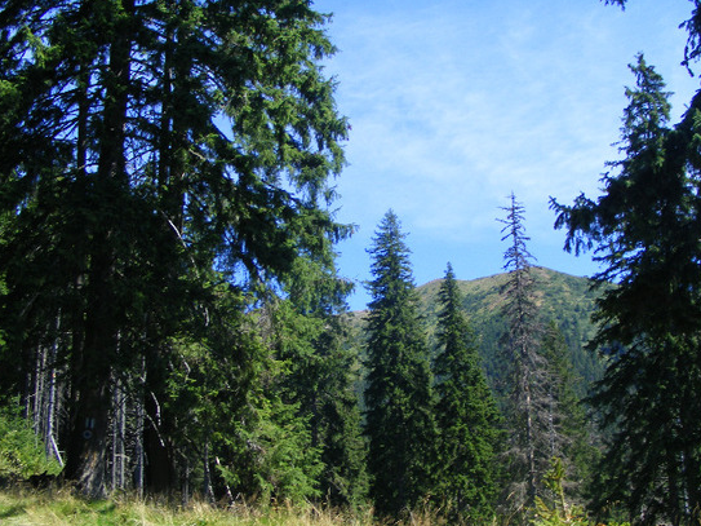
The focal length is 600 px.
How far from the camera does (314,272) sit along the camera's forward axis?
1088 cm

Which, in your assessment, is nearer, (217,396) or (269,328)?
(217,396)

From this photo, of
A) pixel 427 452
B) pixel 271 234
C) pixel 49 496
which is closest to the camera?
pixel 49 496

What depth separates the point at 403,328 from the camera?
1244 inches

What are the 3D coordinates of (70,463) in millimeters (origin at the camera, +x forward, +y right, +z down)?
(9178, -4223, 3032)

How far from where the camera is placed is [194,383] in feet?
31.2

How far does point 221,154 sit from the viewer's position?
9713mm

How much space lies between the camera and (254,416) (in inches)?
394

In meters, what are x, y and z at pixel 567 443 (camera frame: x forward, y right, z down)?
(30.22, 11.28, 9.40)

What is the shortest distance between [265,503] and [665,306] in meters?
6.42

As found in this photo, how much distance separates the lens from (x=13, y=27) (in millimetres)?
10166

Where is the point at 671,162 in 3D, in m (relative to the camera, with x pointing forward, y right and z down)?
(8.34, 4.58, -1.43)

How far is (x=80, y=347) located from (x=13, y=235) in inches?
77.8

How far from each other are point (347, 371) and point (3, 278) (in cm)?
2319

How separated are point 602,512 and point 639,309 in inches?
393

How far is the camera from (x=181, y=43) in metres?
9.63

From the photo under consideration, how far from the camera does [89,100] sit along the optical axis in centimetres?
970

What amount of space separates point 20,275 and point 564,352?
40035 mm

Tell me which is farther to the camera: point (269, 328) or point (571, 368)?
point (571, 368)

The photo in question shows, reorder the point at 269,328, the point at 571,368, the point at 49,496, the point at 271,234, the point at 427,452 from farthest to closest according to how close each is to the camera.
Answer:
the point at 571,368 > the point at 427,452 > the point at 269,328 > the point at 271,234 > the point at 49,496

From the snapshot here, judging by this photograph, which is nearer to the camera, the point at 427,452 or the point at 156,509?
the point at 156,509

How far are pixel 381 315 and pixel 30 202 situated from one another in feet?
77.3

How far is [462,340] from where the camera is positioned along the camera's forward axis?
3136 centimetres
